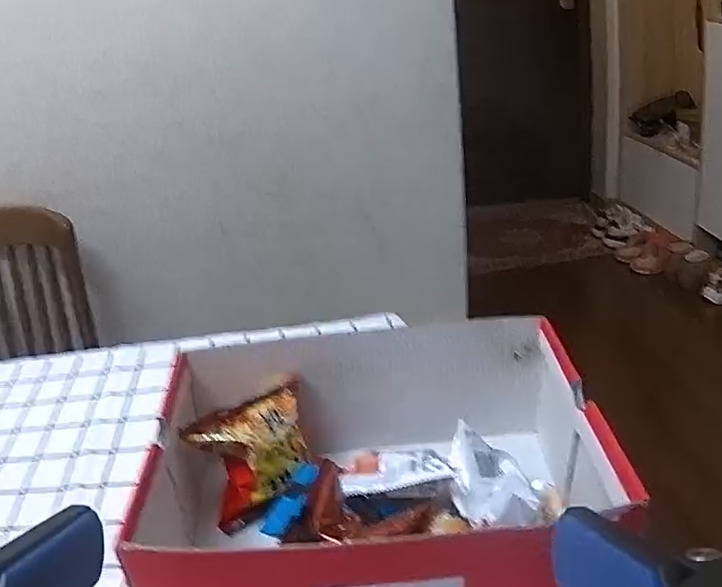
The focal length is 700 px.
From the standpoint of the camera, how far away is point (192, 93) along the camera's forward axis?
116.2 centimetres

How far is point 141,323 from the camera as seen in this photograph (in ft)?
4.313

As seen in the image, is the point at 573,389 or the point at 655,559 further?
the point at 573,389

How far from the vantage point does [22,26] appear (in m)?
1.053

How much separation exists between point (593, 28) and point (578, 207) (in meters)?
0.764

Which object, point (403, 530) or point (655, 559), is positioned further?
point (403, 530)

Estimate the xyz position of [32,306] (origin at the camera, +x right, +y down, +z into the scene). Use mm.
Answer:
(-615, 15, 1205)

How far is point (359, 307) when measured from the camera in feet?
4.536

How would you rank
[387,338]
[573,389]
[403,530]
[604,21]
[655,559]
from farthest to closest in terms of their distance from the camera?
[604,21], [387,338], [573,389], [403,530], [655,559]

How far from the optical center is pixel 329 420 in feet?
1.605

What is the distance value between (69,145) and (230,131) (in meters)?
0.293

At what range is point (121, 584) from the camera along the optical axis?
15.47 inches

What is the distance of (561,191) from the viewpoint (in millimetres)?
2914

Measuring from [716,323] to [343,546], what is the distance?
2024 millimetres

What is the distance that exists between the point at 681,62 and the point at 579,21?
452 mm

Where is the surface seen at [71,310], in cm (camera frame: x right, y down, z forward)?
(-52.1, 2.5, 118.1)

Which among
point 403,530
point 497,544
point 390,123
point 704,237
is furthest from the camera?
point 704,237

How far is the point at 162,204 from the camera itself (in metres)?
1.232

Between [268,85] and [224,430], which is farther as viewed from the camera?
[268,85]

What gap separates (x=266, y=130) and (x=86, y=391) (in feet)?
2.357

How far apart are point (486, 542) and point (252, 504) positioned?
18.7cm

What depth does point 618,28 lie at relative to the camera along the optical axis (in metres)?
2.498

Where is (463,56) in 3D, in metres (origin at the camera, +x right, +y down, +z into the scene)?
(0.406, -0.935, 2.615)
